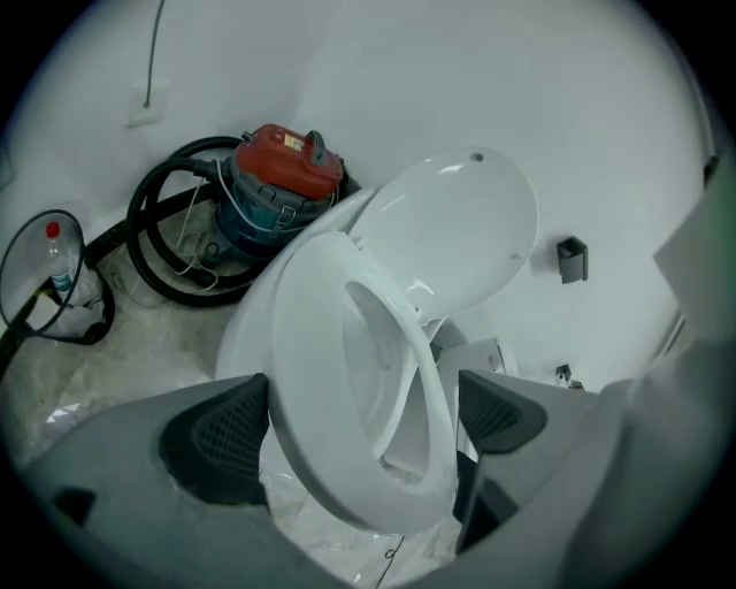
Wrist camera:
What is the Euclidean distance between the spot at (439,188) and the spot at (253,178) in inches? 16.6 inches
depth check: the spot at (478,364) beyond the spot at (253,178)? yes
The spot at (429,226) is less than 20 inches from camera, true? yes
